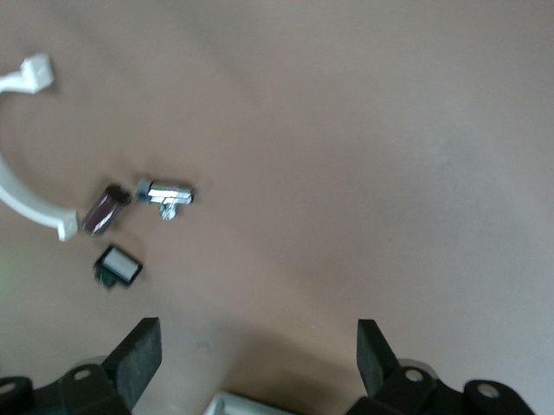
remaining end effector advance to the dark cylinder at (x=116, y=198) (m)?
0.203 m ahead.

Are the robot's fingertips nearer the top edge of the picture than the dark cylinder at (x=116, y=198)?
No.

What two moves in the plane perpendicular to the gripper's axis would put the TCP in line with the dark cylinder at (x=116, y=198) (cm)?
Move the gripper 16.7 cm to the left and 5.9 cm up.

